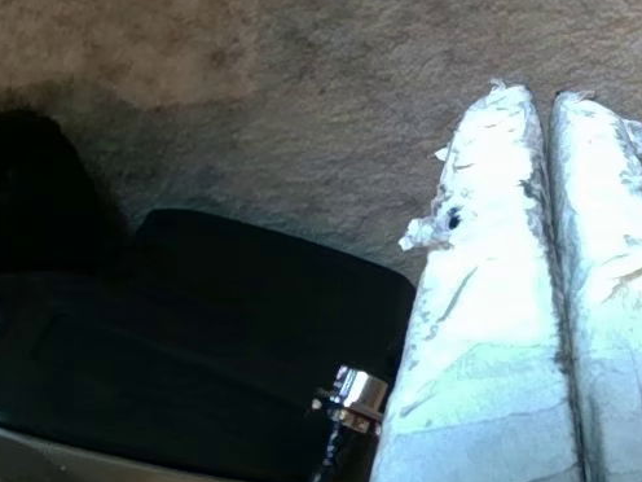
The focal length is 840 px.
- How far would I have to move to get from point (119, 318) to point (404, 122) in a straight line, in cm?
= 20.9
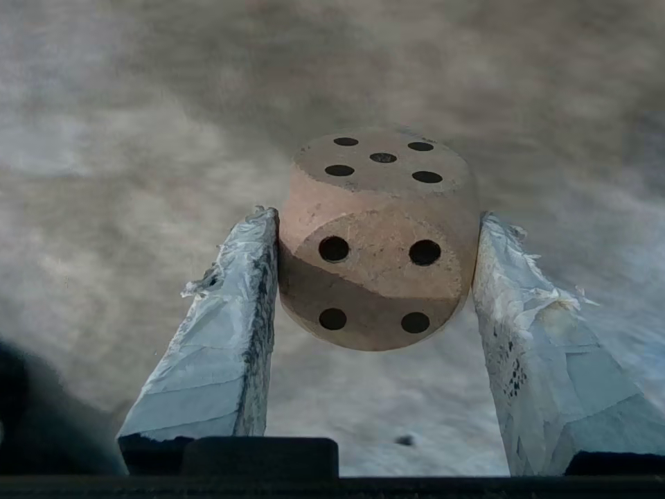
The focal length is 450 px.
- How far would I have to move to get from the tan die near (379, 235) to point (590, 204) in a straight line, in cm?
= 13.6
